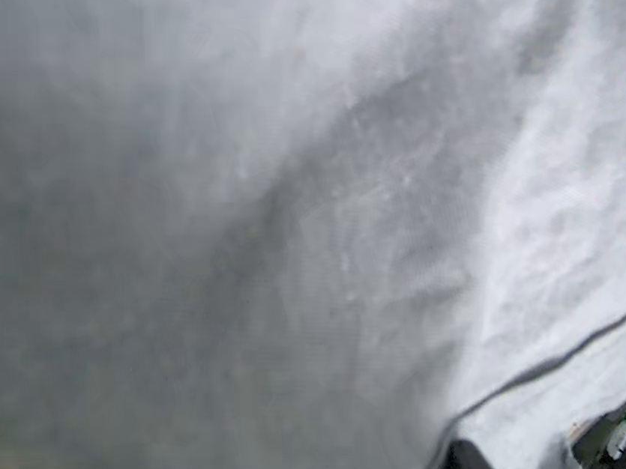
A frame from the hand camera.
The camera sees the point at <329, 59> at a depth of 0.051 m.
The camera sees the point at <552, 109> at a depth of 0.069 m.
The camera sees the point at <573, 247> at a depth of 0.088 m.
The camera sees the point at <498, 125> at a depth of 0.064 m.
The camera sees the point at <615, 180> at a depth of 0.085 m.
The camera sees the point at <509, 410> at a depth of 0.104 m.
